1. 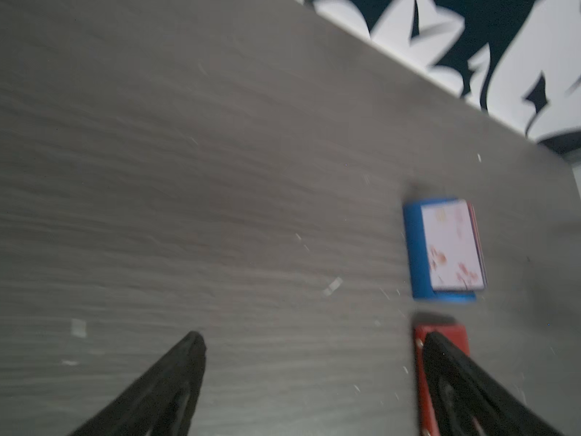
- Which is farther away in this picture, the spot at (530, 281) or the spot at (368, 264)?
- The spot at (530, 281)
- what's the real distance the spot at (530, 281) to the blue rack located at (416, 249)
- 0.275 metres
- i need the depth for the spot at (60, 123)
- 0.188 metres
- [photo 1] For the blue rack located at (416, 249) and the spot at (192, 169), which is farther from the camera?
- The blue rack located at (416, 249)
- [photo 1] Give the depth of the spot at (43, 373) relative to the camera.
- 0.155 metres
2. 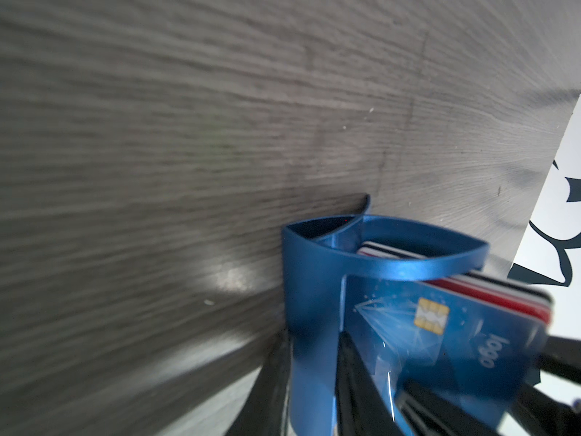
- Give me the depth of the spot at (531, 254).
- 0.488 metres
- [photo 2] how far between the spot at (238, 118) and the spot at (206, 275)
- 0.041 metres
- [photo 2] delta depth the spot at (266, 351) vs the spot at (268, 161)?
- 0.027 metres
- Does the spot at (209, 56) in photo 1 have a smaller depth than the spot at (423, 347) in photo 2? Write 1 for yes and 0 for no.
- 0
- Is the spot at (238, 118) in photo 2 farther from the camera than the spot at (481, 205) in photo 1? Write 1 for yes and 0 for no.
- 0
